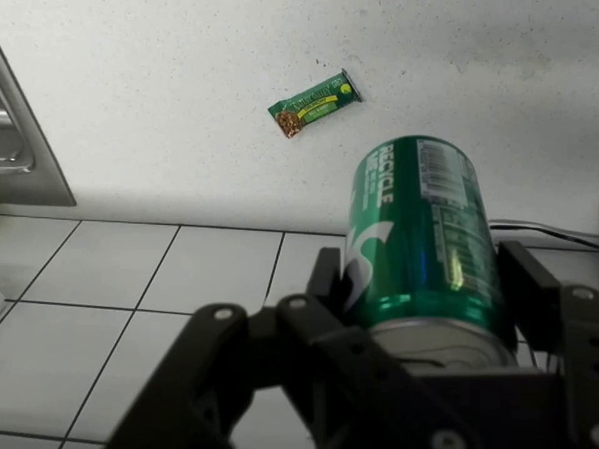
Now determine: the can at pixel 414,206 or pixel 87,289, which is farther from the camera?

pixel 87,289

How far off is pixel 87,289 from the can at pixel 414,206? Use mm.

approx. 741mm

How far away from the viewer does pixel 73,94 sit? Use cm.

approx. 75cm

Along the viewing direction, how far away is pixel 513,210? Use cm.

approx. 73cm

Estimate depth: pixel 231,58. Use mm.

approx. 656mm

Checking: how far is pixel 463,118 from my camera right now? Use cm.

approx. 64cm

